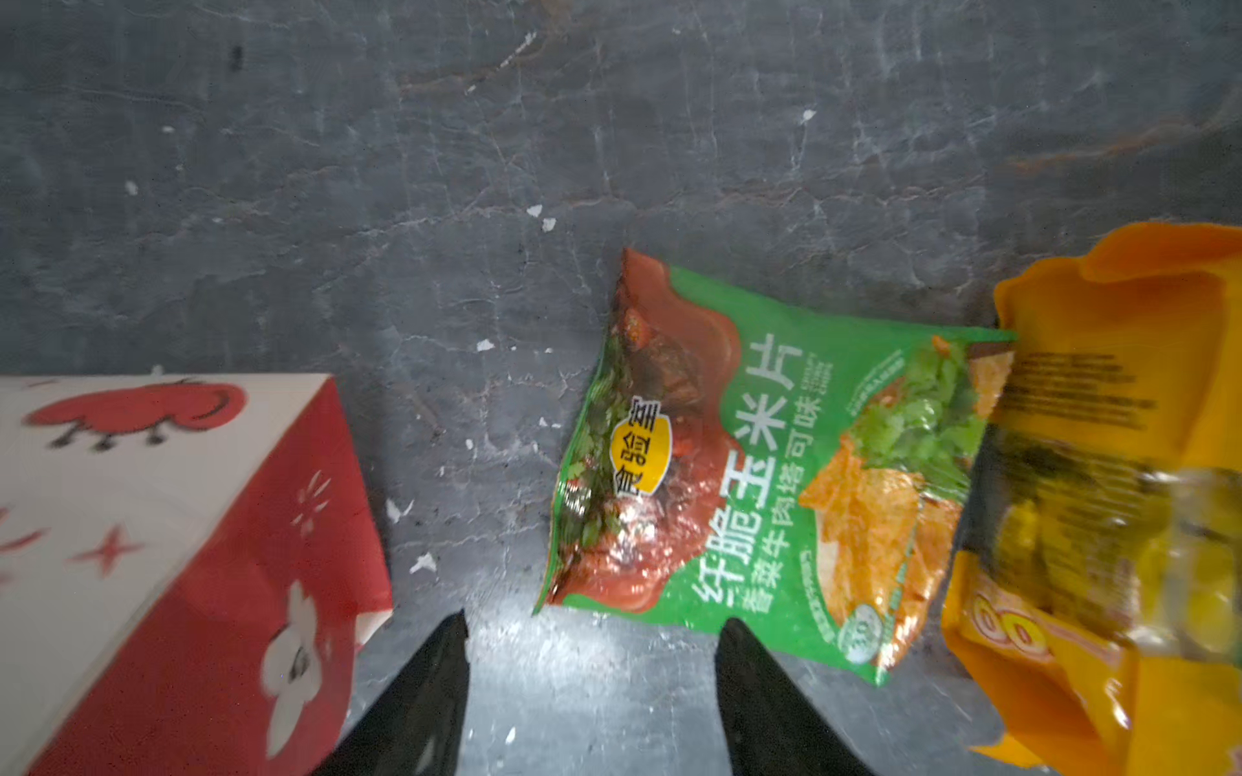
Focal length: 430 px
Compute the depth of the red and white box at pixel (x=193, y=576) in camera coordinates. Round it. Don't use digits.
three inches
